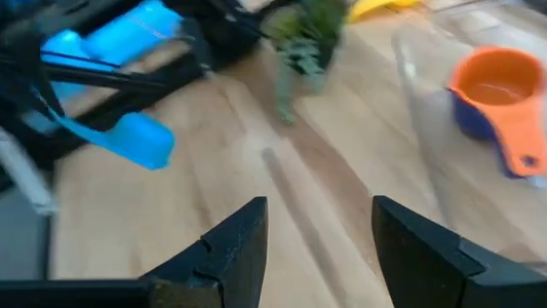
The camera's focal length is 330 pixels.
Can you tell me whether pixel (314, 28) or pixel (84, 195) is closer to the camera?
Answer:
pixel (314, 28)
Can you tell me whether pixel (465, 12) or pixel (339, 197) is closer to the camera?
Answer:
pixel (339, 197)
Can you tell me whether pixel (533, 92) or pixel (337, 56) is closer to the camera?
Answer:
pixel (533, 92)
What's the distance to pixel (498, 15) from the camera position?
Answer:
roughly 43.0 centimetres
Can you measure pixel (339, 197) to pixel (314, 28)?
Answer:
roughly 21.8 centimetres
